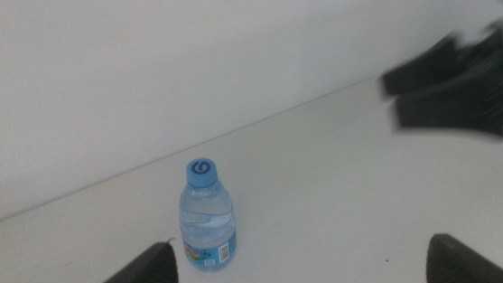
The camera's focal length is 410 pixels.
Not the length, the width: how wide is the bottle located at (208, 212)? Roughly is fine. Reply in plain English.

A grasp on the bottle located at (208, 212) requires a jaw opening of about 6 cm.

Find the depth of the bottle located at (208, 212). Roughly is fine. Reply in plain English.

Looking through the camera, the bottle located at (208, 212) is about 46 cm away.

